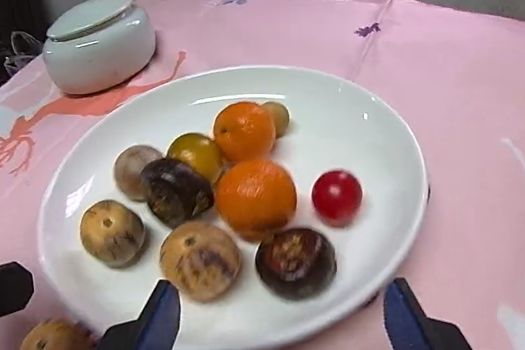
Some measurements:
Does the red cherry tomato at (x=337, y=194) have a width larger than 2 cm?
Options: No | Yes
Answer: Yes
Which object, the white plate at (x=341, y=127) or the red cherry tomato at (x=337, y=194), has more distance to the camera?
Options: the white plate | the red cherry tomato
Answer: the white plate
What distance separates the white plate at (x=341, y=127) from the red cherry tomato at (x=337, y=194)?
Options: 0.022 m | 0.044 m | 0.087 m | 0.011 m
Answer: 0.087 m
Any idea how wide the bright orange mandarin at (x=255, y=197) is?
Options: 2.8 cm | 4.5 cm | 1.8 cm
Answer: 4.5 cm
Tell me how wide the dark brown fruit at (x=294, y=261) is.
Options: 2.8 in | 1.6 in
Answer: 1.6 in
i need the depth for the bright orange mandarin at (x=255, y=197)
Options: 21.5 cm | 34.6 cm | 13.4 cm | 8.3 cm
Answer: 21.5 cm
